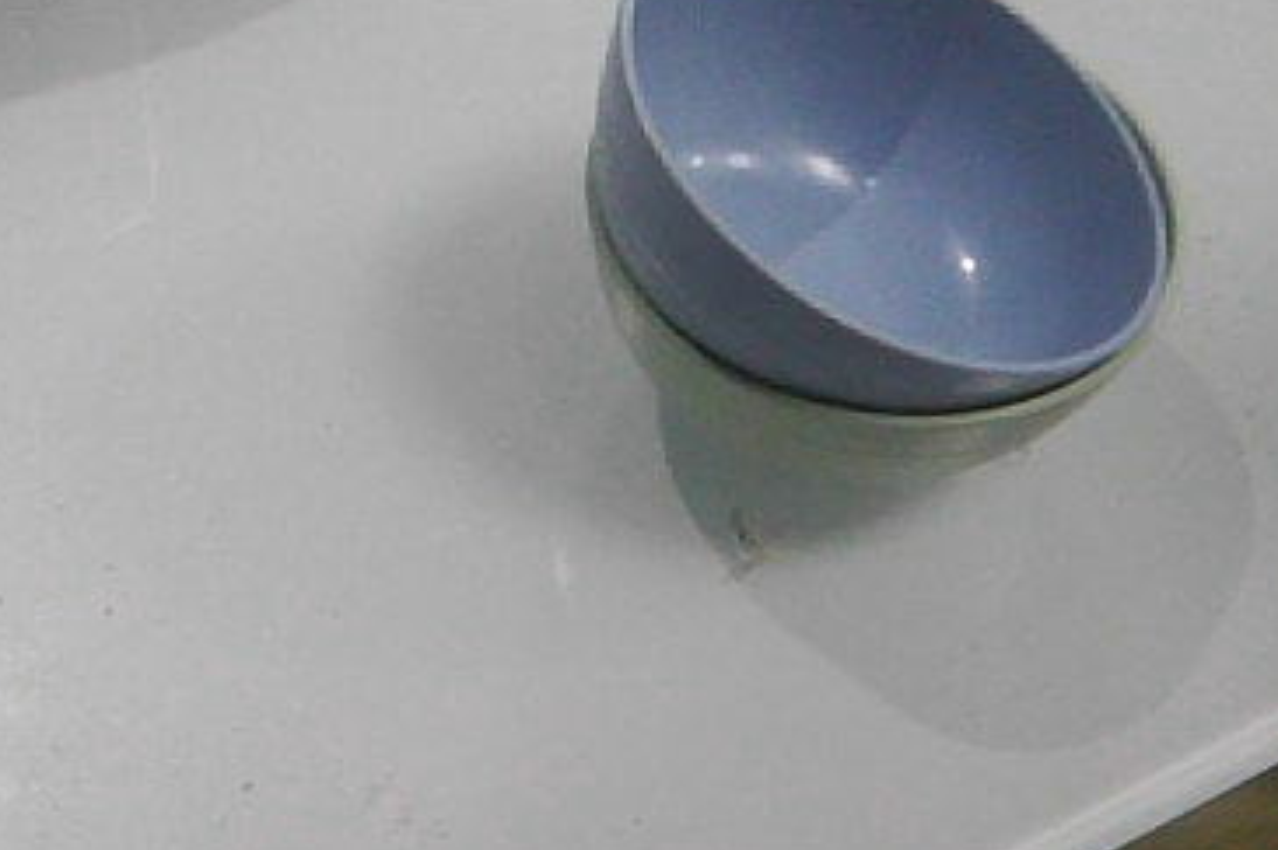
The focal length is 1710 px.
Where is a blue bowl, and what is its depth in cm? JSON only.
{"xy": [859, 180], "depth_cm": 44.5}
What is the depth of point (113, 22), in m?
0.501
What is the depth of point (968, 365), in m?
0.344
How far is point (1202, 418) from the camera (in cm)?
42.8
